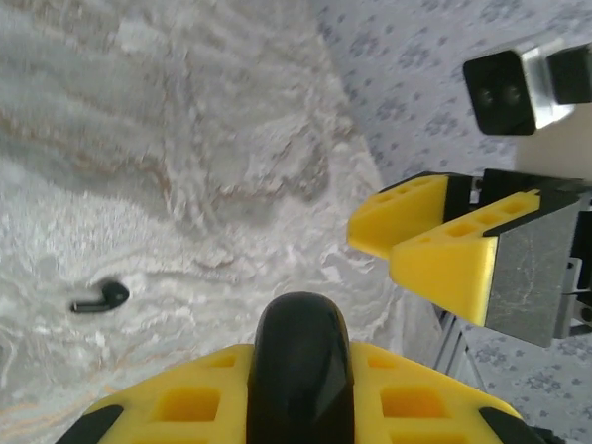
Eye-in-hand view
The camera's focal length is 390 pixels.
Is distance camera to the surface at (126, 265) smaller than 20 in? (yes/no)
yes
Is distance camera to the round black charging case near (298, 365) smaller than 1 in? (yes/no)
no
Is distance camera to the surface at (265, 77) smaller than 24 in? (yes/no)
yes
